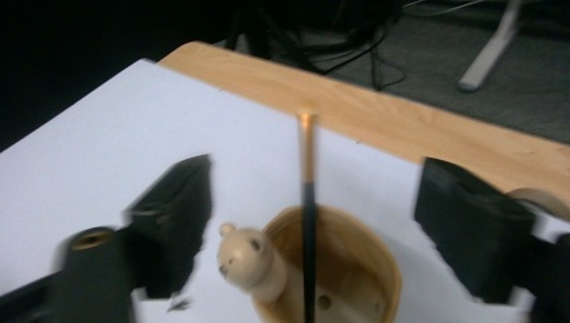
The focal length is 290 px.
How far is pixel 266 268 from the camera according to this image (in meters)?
0.132

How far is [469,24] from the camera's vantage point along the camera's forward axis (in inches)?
56.18

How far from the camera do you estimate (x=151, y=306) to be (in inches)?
8.85

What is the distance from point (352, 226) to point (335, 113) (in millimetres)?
214

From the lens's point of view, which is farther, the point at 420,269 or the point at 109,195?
the point at 109,195

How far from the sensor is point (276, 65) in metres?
0.439

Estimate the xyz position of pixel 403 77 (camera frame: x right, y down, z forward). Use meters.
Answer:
(0.526, -0.369, 1.284)

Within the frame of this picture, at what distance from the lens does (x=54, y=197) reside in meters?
0.317

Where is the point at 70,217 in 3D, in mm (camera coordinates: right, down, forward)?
(-217, 57, 295)

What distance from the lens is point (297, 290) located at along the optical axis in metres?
0.156

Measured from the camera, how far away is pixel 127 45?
1.096 metres

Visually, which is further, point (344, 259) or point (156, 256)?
point (344, 259)

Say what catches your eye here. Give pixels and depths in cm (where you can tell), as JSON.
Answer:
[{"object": "small wooden bear", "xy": [252, 263], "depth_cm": 12.8}, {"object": "cup", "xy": [366, 259], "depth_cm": 17.0}, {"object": "dark pencil", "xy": [308, 202]}]

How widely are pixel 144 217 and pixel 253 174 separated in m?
0.226

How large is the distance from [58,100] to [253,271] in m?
1.168

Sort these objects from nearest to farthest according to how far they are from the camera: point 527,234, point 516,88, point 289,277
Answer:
1. point 527,234
2. point 289,277
3. point 516,88

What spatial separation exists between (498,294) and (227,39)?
1481 millimetres

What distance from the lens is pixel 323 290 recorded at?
0.188m
